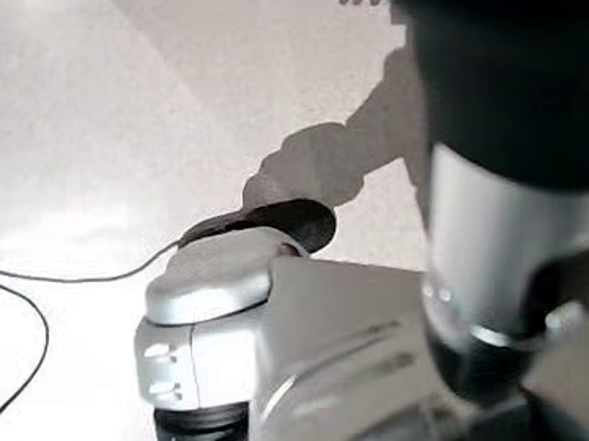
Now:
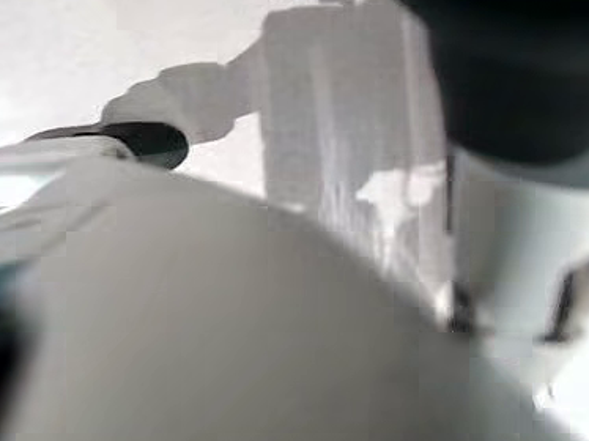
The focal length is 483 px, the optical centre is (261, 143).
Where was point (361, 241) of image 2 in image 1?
hidden
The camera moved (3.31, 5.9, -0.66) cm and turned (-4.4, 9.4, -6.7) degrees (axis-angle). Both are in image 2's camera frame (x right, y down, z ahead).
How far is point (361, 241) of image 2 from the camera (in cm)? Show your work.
Match in image 1: hidden, so can't triangulate
Estimated depth: about 70.1 cm
